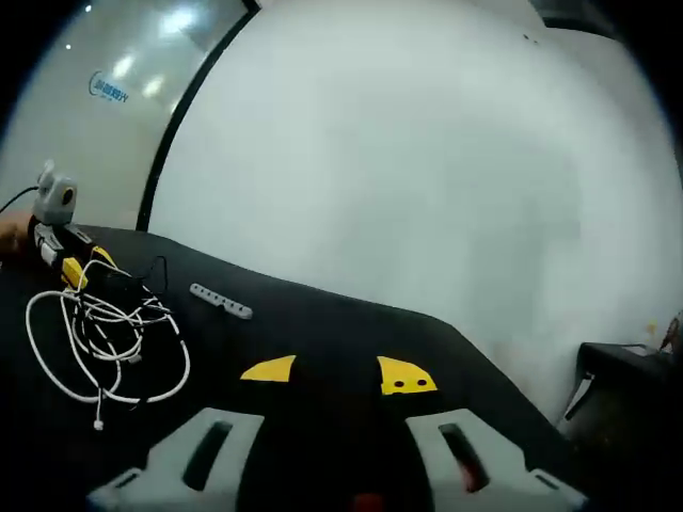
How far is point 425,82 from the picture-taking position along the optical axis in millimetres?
545

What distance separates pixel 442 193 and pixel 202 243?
780 mm

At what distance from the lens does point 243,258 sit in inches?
25.64

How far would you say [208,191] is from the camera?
0.685m

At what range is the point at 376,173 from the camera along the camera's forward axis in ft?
1.894

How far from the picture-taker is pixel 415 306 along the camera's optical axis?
55.4cm

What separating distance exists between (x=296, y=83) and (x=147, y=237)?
0.798 m

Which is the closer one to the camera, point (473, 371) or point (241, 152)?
point (473, 371)

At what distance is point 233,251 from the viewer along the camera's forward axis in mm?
660

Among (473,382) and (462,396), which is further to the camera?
(473,382)

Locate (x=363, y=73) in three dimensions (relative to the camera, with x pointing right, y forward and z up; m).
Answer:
(0.082, 0.585, 0.624)

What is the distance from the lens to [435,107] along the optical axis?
1.774 feet

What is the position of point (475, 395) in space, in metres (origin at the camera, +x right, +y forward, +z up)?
(0.148, 0.176, -0.153)

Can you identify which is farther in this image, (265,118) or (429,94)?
(265,118)

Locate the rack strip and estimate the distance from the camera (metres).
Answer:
(220, 300), 0.291 metres

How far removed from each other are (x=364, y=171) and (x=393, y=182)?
0.085 meters

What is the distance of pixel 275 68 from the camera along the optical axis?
649 mm

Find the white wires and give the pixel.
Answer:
[100, 339]

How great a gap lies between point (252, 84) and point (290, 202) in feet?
1.893
